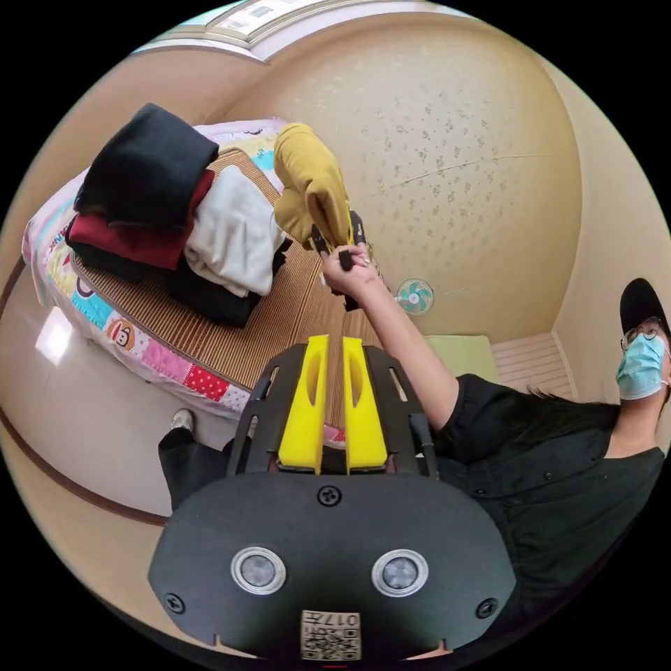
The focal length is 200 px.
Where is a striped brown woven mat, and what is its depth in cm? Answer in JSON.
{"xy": [279, 328], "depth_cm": 63.1}
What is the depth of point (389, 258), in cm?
168.8
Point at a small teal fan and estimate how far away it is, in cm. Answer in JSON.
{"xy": [415, 296], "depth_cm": 166.6}
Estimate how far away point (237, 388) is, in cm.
46.0
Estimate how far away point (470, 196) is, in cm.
105.1
